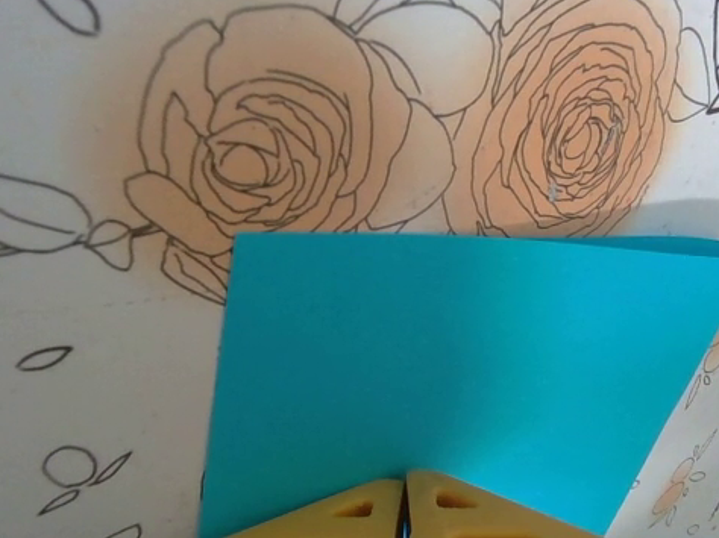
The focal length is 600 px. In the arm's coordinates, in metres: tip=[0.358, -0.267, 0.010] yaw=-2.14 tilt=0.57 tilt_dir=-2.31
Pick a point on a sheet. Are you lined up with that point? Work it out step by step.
Sheet: at (457, 372)
Where the gripper would land: (399, 498)
Offset right in the picture ≈ 0.008 m
Offset up in the picture ≈ 0.023 m
Picture right, in the arm's axes = (cos(yaw), sin(yaw)) = (cos(-2.14), sin(-2.14)) = (-0.539, -0.842)
Picture up, in the arm's axes = (-sin(yaw), cos(yaw)) = (0.842, -0.539)
Move = offset right * picture right + offset up * picture up = 0.008 * (-0.539, -0.842) + 0.023 * (0.842, -0.539) = (0.015, -0.019) m
New position = tip + move = (0.358, -0.267) + (0.015, -0.019) = (0.373, -0.286) m
Distance to move = sqrt(0.015^2 + (-0.019)^2) = 0.024 m
Lined up (within 0.02 m)? 0.024 >= 0.02, so no
